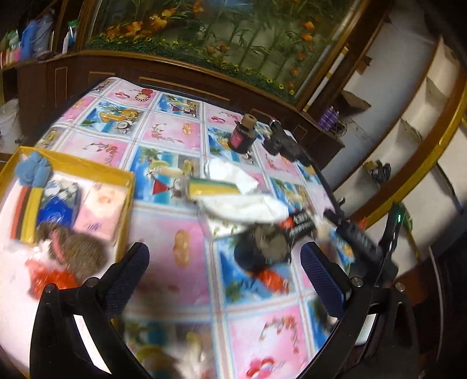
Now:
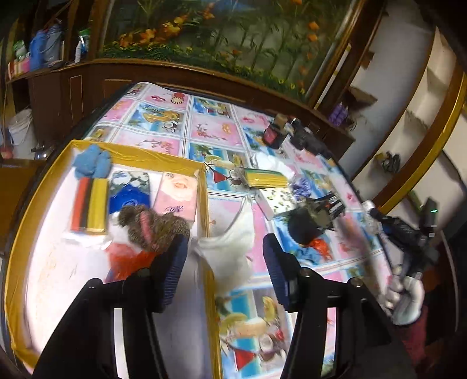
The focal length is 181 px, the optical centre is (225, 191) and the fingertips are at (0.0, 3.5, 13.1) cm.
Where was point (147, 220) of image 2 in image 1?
[58, 239]
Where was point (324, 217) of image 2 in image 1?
[278, 245]
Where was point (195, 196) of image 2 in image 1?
[120, 211]
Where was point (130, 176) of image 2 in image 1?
[60, 187]
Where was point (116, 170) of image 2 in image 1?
[53, 178]
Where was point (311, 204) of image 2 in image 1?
[263, 229]
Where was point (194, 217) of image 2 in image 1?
[114, 236]
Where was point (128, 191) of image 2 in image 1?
[55, 204]
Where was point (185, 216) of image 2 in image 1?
[102, 235]
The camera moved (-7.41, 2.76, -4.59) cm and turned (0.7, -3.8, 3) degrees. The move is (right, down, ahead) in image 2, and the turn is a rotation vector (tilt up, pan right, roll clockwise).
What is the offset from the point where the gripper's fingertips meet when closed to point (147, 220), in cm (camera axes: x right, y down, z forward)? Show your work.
Same point in image 1: (58, 239)
Lens distortion: too large to triangulate
Depth: about 17.1 cm
Right of the camera: about -7.9 cm
Down from the camera: about 3.0 cm
Offset = (right, down, depth) - fingertips = (-7.9, 3.0, 17.1) - (0.0, 3.5, 13.1) = (-7.9, -0.5, 4.0) cm
Is that point where the fingertips would close? no
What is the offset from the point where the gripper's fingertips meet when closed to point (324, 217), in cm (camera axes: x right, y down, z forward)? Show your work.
Same point in image 1: (278, 245)
Lens distortion: too large to triangulate
Depth: about 26.4 cm
Right of the camera: about 16.4 cm
Down from the camera: about 4.4 cm
Offset = (right, down, depth) - fingertips = (16.4, 4.4, 26.4) - (0.0, 3.5, 13.1) = (16.4, 0.9, 13.3) cm
Is that point where the fingertips would close? no
